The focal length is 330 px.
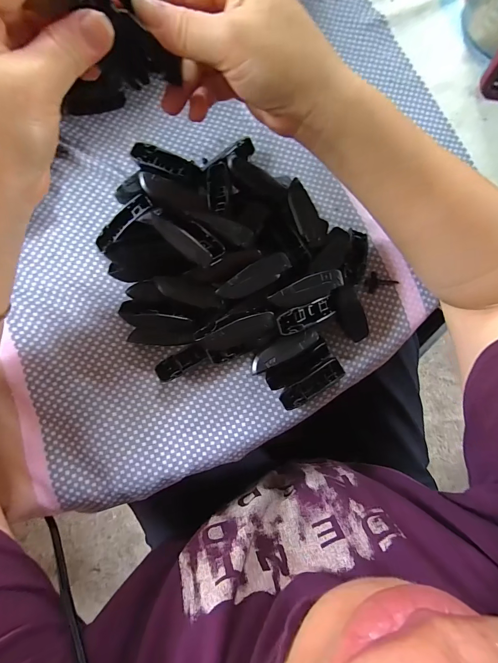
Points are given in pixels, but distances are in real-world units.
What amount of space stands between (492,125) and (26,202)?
39.2cm

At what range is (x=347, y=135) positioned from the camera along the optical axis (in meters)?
0.191

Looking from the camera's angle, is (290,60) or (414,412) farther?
(414,412)

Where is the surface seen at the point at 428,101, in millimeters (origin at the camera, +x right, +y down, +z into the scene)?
(169, -216, 308)

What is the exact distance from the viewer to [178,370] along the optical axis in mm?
248

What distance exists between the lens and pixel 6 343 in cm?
24.7

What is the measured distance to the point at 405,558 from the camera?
0.205 meters

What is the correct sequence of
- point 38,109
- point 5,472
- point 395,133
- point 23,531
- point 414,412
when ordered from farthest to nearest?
point 23,531 > point 414,412 > point 5,472 > point 395,133 > point 38,109

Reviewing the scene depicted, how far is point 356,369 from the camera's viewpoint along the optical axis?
27.3 centimetres

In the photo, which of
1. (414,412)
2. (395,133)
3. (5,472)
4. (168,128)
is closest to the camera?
(395,133)

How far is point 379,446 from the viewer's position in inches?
17.52

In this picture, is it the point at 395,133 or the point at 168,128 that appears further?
the point at 168,128

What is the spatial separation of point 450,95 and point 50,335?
1.359 feet

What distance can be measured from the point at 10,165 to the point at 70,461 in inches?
7.90

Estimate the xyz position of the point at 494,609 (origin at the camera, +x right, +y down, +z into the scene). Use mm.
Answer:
(122, 138, 162)

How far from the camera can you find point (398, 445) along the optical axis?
44.6 cm

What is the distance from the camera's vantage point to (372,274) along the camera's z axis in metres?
0.276

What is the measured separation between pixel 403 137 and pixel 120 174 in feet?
0.708

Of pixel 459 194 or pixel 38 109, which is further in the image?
pixel 459 194

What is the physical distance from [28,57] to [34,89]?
0.043 ft

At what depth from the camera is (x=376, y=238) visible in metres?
0.283

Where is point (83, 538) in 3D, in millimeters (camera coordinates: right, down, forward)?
(-492, 617, 975)

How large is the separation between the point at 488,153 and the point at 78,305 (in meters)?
0.388
